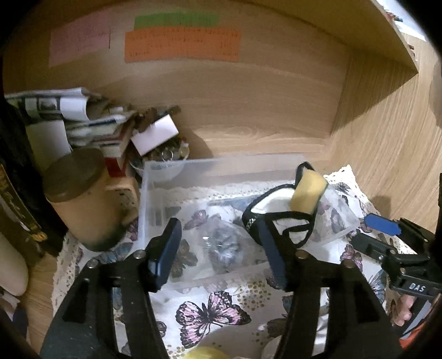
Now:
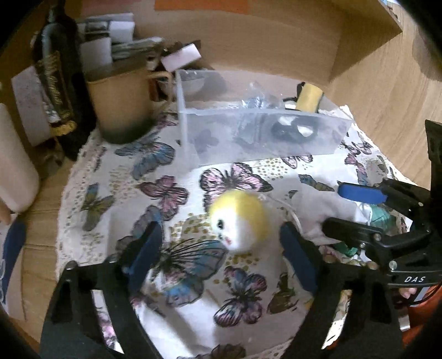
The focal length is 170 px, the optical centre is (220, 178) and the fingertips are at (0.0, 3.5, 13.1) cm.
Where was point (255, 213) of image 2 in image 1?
out of view
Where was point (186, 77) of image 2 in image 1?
[159, 167]
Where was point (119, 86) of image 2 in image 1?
[77, 209]
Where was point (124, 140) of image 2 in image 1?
[97, 249]
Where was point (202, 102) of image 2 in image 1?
[181, 190]
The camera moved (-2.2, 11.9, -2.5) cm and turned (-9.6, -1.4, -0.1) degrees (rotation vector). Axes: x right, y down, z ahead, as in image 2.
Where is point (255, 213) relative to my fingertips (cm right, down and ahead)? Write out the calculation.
In image 1: out of view, so can't triangulate
Estimated depth ~ 11.4 cm
Right of the camera = (x - centre x) * depth / focal length = (255 - 220) * 11.4 / 170 = 2.3 cm
Down from the camera = (y - centre y) * depth / focal length = (213 - 178) * 11.4 / 170 = 2.3 cm
From the fingertips = (right, down, depth) - fingertips = (2.3, 2.3, 11.4) - (0.0, 3.5, 13.1) = (2.3, -1.2, -1.7) cm
Would closing now pinch that exact spot? maybe
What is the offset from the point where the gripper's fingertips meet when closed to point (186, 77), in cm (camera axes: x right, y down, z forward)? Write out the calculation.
In image 1: (159, 167)
Lens distortion: too large to triangulate
Estimated depth ~ 24.2 cm
Right of the camera ~ -5.6 cm
Down from the camera ~ -16.8 cm
From the fingertips = (right, down, depth) - fingertips = (-5.6, -16.8, 24.2) - (0.0, 3.5, 13.1) = (-5.6, -20.3, 11.1) cm
Would closing now pinch that exact spot? no
